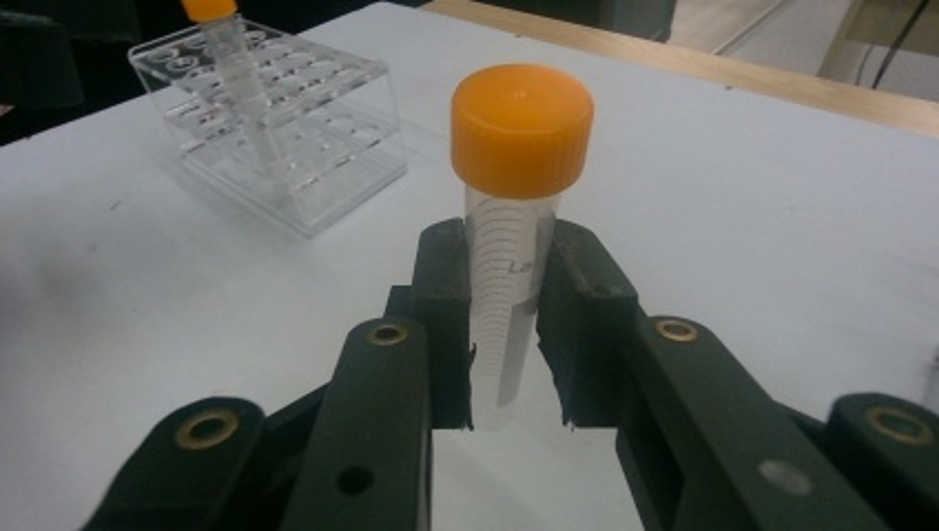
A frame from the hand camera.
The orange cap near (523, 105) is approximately 1.7 cm in width.
